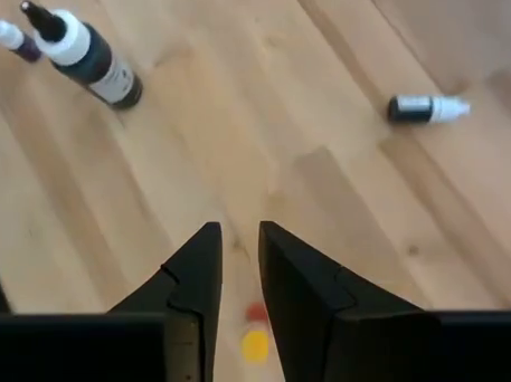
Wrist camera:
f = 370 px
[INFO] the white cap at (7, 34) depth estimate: 10.8 in
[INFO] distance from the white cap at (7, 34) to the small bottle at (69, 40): 4.4 in
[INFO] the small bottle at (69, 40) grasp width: 1.3 in
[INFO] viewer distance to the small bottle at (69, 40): 7.8 in
